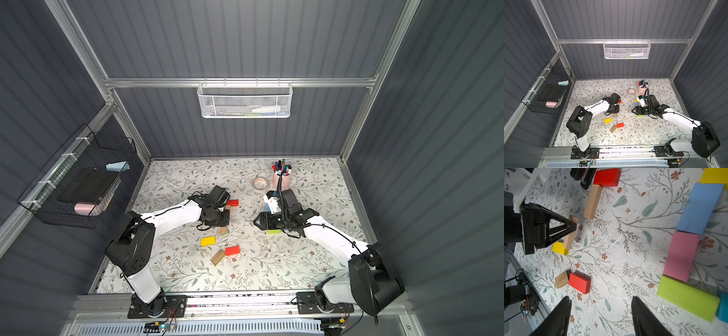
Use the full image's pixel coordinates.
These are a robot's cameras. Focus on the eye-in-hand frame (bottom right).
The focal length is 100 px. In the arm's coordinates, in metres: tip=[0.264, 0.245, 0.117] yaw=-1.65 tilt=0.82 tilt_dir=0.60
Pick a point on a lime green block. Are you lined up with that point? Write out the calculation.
Lime green block: at (686, 299)
Going straight down, the gripper lands at: (635, 281)
Gap right in the picture: about 0.070 m
Gap up in the picture: about -0.010 m
Picture right, in the arm's axes = (cos(yaw), sin(yaw)) = (cos(-1.65), sin(-1.65)) = (-0.079, -0.997)
Picture up, in the arm's axes = (-sin(yaw), cos(yaw)) = (0.997, -0.079)
Move = gap right * picture right + gap up * picture up = 0.070 * (-0.079, -0.997) + (-0.010) * (0.997, -0.079) = (-0.015, -0.069) m
New position = tip + move = (0.264, 0.245) + (-0.015, -0.069) = (0.249, 0.176) m
Distance to move = sqrt((-0.015)^2 + (-0.069)^2) = 0.071 m
Lined up (within 0.02 m)? 0.071 >= 0.02, so no
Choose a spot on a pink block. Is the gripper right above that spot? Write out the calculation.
Pink block: at (682, 256)
Going straight down, the gripper lands at: (635, 281)
Gap right in the picture: about 0.070 m
Gap up in the picture: about 0.043 m
Picture right, in the arm's axes = (cos(yaw), sin(yaw)) = (cos(-1.65), sin(-1.65)) = (-0.079, -0.997)
Picture up, in the arm's axes = (-sin(yaw), cos(yaw)) = (0.997, -0.079)
Move = gap right * picture right + gap up * picture up = 0.070 * (-0.079, -0.997) + 0.043 * (0.997, -0.079) = (0.037, -0.073) m
New position = tip + move = (0.264, 0.245) + (0.037, -0.073) = (0.301, 0.172) m
Distance to move = sqrt(0.037^2 + (-0.073)^2) = 0.082 m
Lined up (within 0.02 m)? 0.082 >= 0.02, so no
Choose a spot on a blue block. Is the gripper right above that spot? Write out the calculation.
Blue block: at (698, 208)
Going straight down, the gripper lands at: (635, 281)
Gap right in the picture: about 0.091 m
Gap up in the picture: about 0.100 m
Picture right, in the arm's axes = (cos(yaw), sin(yaw)) = (cos(-1.65), sin(-1.65)) = (-0.079, -0.997)
Picture up, in the arm's axes = (-sin(yaw), cos(yaw)) = (0.997, -0.079)
Move = gap right * picture right + gap up * picture up = 0.091 * (-0.079, -0.997) + 0.100 * (0.997, -0.079) = (0.093, -0.099) m
New position = tip + move = (0.264, 0.245) + (0.093, -0.099) = (0.357, 0.146) m
Distance to move = sqrt(0.093^2 + (-0.099)^2) = 0.136 m
Lined up (within 0.02 m)? 0.136 >= 0.02, so no
